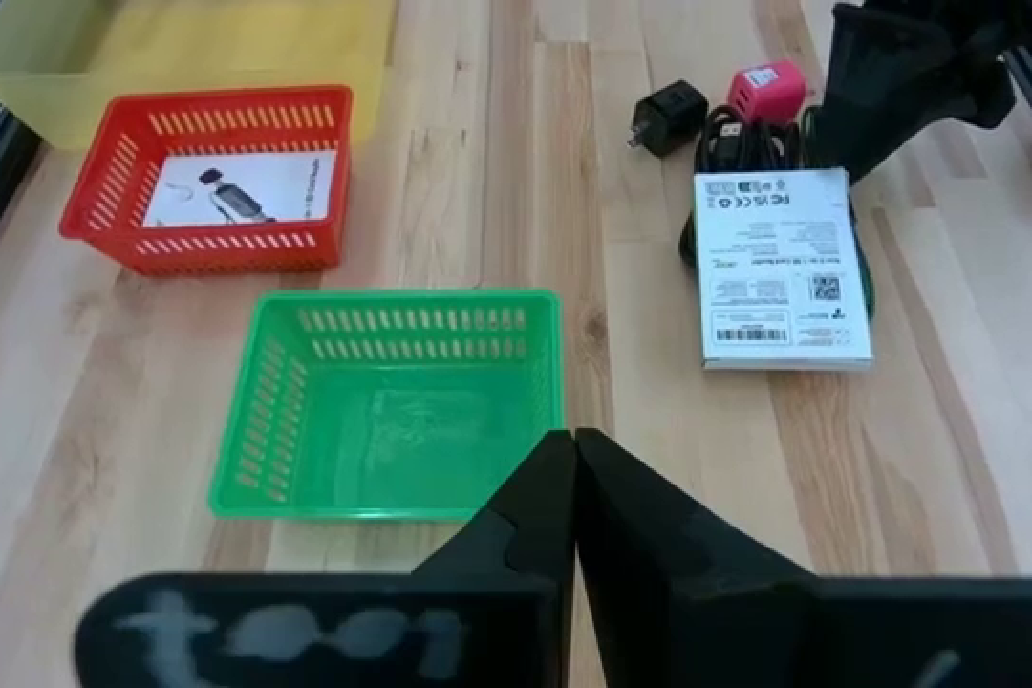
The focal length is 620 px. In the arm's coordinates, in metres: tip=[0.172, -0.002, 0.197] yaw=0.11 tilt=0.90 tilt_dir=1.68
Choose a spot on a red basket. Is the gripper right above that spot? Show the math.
Red basket: pixel (270, 121)
Going straight down, the gripper lands at: (547, 628)
Offset right in the picture ≈ -0.170 m
Offset up in the picture ≈ 0.287 m
Picture right, in the arm's axes = (cos(yaw), sin(yaw)) = (cos(0.11), sin(0.11)) = (0.994, 0.110)
Picture up, in the arm's axes = (-sin(yaw), cos(yaw)) = (-0.110, 0.994)
Move = offset right * picture right + offset up * picture up = -0.170 * (0.994, 0.110) + 0.287 * (-0.110, 0.994) = (-0.201, 0.267) m
New position = tip + move = (0.172, -0.002) + (-0.201, 0.267) = (-0.029, 0.265) m
Distance to move = sqrt((-0.201)^2 + 0.267^2) = 0.334 m
Lined up (within 0.02 m)? 0.334 >= 0.02, so no
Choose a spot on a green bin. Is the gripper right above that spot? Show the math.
Green bin: pixel (400, 392)
Going straight down, the gripper lands at: (547, 628)
Offset right in the picture ≈ -0.079 m
Offset up in the picture ≈ 0.120 m
Picture right, in the arm's axes = (cos(yaw), sin(yaw)) = (cos(0.11), sin(0.11)) = (0.994, 0.110)
Picture up, in the arm's axes = (-sin(yaw), cos(yaw)) = (-0.110, 0.994)
Move = offset right * picture right + offset up * picture up = -0.079 * (0.994, 0.110) + 0.120 * (-0.110, 0.994) = (-0.092, 0.111) m
New position = tip + move = (0.172, -0.002) + (-0.092, 0.111) = (0.080, 0.109) m
Distance to move = sqrt((-0.092)^2 + 0.111^2) = 0.144 m
Lined up (within 0.02 m)? 0.144 >= 0.02, so no
